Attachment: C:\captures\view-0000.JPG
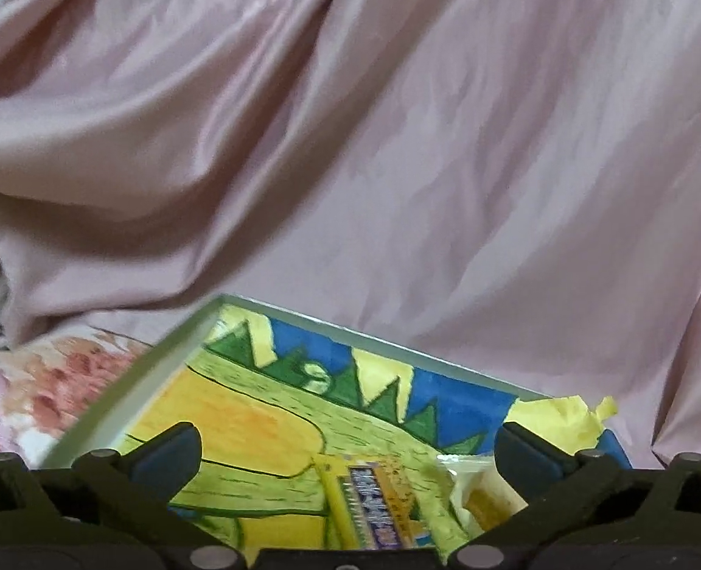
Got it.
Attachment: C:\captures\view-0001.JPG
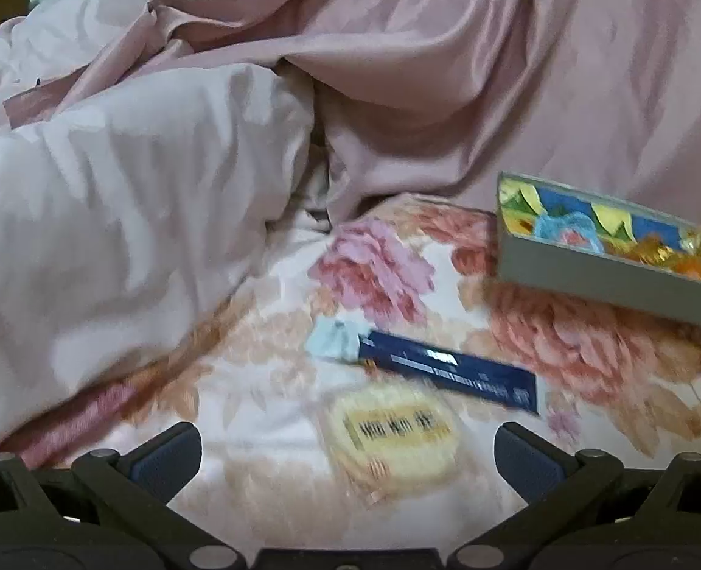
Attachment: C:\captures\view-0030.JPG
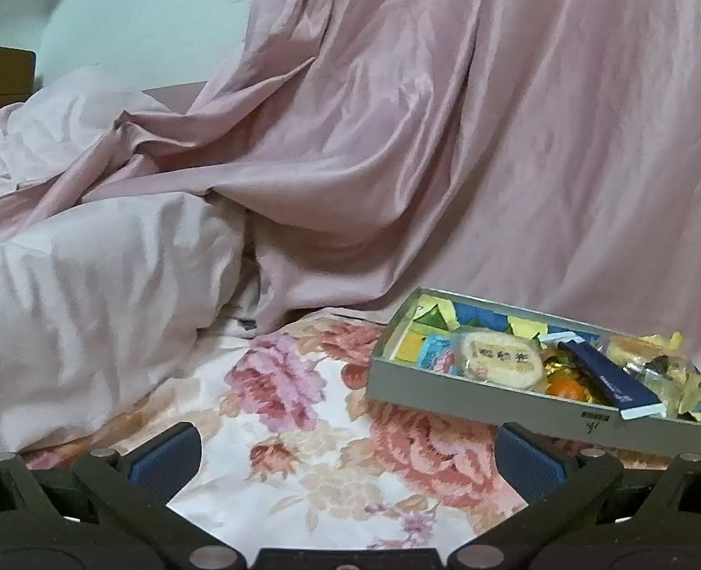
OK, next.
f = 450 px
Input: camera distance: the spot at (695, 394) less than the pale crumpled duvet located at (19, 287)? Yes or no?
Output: no
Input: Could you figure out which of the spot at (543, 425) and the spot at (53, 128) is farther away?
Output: the spot at (53, 128)
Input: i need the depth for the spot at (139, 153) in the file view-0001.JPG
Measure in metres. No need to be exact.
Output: 0.24 meters
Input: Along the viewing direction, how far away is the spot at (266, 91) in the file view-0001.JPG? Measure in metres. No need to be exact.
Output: 0.35 meters
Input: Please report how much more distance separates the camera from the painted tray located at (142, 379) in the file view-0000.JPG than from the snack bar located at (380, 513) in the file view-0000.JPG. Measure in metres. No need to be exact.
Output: 0.04 meters
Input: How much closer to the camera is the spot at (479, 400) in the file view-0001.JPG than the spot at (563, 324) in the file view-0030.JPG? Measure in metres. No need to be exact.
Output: 0.24 meters
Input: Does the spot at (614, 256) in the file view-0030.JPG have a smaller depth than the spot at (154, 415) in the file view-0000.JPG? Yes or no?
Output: no
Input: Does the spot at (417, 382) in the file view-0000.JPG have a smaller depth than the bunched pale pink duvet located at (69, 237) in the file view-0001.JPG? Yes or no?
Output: no
